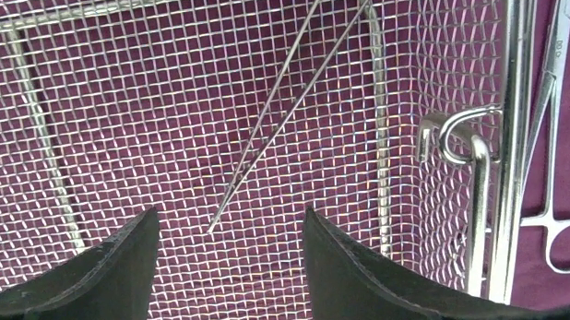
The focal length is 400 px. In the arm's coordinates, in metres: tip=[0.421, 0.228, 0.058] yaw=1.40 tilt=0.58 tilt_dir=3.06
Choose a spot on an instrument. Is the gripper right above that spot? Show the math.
Instrument: pixel (552, 78)
Going straight down, the gripper lands at: (235, 184)
Error right in the picture ≈ 0.136 m
Error up in the picture ≈ 0.050 m
Picture right, in the arm's axes = (cos(yaw), sin(yaw)) = (cos(1.40), sin(1.40)) = (0.170, 0.985)
Picture up, in the arm's axes = (-sin(yaw), cos(yaw)) = (-0.985, 0.170)
Move = error right · picture right + error up · picture up = 0.136 · (0.170, 0.985) + 0.050 · (-0.985, 0.170) = (-0.026, 0.142) m
Goal = tip + move = (0.421, 0.228) + (-0.026, 0.142) = (0.395, 0.370) m
Distance to move = √((-0.026)² + 0.142²) = 0.144 m
Lined up (within 0.02 m)? 0.144 ≥ 0.02, so no
